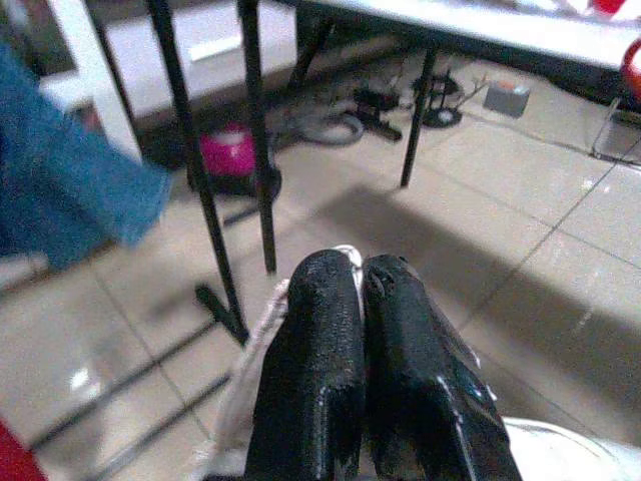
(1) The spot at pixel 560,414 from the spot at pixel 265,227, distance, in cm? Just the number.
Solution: 77.2
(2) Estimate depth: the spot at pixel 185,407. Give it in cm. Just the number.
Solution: 85.3
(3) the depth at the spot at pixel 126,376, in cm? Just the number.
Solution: 92.0
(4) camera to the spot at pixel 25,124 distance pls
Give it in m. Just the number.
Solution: 0.402
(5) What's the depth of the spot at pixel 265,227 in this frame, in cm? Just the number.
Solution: 103.7
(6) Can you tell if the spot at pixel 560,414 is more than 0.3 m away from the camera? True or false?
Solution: true
